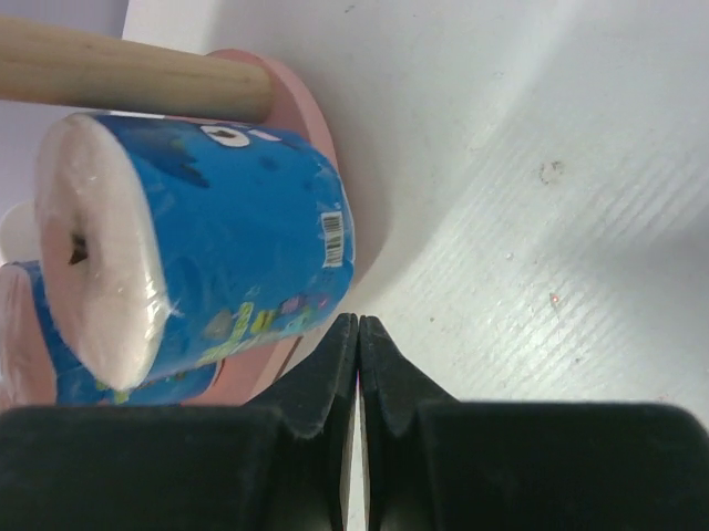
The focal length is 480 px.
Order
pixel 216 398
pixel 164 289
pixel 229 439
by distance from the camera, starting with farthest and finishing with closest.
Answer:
pixel 216 398 > pixel 164 289 > pixel 229 439

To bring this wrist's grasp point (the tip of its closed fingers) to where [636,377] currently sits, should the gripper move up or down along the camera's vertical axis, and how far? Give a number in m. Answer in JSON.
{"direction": "down", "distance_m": 0.025}

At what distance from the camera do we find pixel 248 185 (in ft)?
0.619

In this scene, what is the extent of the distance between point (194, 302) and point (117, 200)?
42mm

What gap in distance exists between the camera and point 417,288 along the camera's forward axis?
0.246 metres

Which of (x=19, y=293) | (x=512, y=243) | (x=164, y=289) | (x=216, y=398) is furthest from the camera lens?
(x=216, y=398)

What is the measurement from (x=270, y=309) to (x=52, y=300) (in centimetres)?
10.3

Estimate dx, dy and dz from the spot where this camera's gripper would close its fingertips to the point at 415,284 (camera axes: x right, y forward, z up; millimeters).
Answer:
(30, 96, 8)

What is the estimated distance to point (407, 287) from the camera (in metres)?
0.249

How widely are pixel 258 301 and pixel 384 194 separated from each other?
9.4cm

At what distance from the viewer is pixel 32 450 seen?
32mm

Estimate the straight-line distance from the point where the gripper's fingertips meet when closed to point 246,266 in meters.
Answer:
0.058

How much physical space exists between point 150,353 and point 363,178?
0.464 feet

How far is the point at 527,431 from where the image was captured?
1.28 inches

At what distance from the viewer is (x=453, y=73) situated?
215mm

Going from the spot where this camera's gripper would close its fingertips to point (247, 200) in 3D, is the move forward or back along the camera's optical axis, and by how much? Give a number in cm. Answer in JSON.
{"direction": "forward", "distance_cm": 3.7}

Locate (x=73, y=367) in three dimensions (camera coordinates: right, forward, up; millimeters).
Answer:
(-147, 254, -54)

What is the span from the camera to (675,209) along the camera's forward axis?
164 millimetres

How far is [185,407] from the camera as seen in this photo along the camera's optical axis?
3.4 cm

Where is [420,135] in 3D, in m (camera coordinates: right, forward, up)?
(0.032, 0.232, 0.063)

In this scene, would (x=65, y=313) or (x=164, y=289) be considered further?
(x=65, y=313)

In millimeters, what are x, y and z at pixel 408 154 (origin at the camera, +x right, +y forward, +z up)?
(27, 238, 55)

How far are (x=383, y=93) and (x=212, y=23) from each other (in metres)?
0.167

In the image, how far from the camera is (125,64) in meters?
0.201

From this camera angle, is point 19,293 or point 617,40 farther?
point 19,293

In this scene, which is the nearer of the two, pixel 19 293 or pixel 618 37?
pixel 618 37

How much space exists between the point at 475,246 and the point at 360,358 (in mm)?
124
